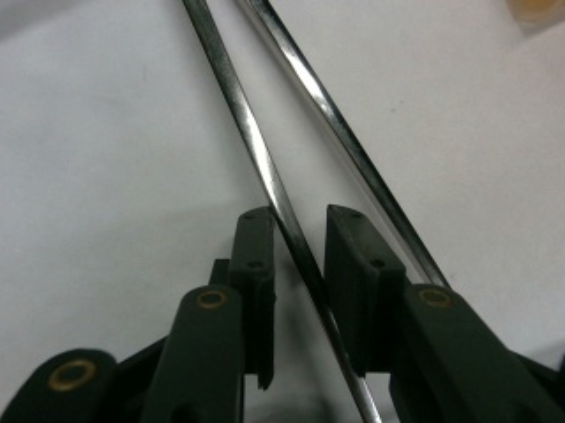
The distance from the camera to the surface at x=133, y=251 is 103 millimetres.
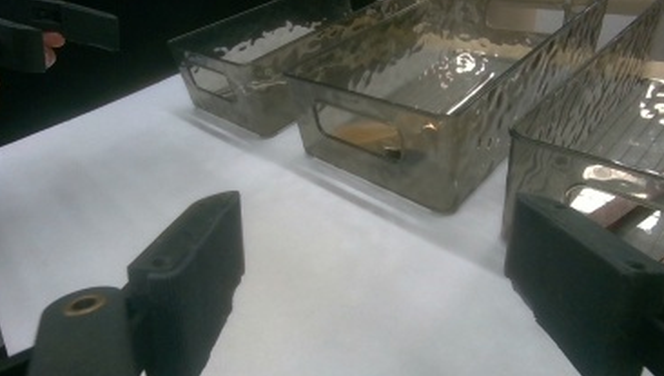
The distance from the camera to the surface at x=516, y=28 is 414 millimetres.
